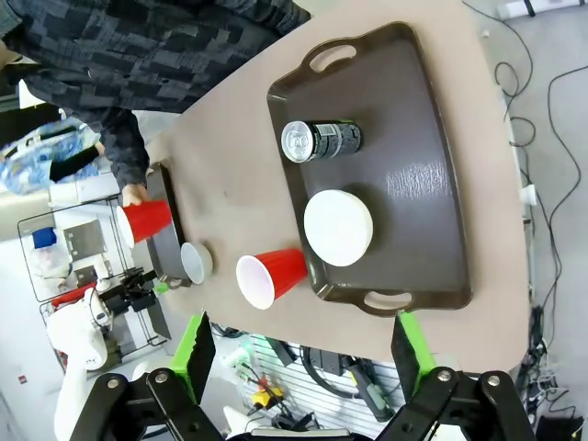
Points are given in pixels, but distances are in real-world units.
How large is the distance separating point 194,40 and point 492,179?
1.821 feet

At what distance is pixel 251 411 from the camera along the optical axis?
1172 mm

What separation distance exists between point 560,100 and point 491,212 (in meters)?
0.993

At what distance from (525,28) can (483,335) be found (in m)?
1.197

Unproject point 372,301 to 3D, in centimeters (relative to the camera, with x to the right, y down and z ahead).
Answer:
(11.9, 11.9, 51.8)

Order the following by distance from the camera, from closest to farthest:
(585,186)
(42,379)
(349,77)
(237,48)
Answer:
(349,77), (237,48), (585,186), (42,379)

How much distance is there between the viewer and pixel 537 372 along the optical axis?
1.007m

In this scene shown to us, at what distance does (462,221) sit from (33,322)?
4.745 m

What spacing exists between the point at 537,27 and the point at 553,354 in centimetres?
134.1

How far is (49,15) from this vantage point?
333mm

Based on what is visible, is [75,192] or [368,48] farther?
[75,192]

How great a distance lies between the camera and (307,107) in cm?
52.4

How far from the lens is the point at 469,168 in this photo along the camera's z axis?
37.6cm

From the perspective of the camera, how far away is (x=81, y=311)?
66.1 centimetres

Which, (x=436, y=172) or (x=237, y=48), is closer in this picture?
(x=436, y=172)

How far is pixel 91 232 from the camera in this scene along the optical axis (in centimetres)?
392.3

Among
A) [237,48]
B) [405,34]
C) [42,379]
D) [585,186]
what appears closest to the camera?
[405,34]

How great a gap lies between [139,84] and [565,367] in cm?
180.8

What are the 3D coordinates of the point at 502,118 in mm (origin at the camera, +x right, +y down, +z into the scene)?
(242, -129, 331)

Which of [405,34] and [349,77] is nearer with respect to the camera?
[405,34]

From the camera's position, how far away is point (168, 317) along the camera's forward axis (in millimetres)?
3891

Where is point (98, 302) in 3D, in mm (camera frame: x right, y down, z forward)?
(-455, 171, 654)

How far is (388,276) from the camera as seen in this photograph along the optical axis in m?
0.499
